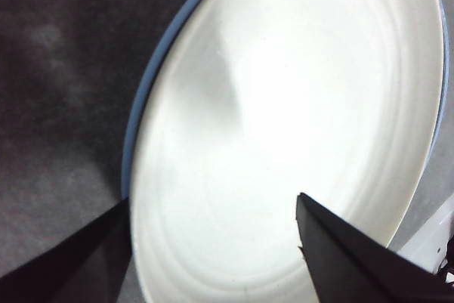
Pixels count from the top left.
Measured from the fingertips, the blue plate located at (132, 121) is 5.0 centimeters away.
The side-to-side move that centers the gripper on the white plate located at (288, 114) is 3.3 centimeters right.
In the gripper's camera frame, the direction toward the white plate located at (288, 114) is up.
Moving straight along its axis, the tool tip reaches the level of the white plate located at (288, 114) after 5.3 centimeters.
